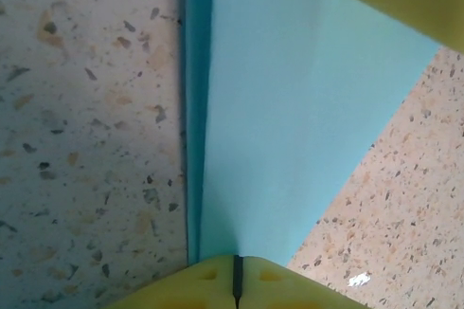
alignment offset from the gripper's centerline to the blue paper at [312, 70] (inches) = right 0.7, then up 1.8
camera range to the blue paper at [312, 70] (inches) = 3.7
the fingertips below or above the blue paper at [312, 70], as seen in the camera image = below
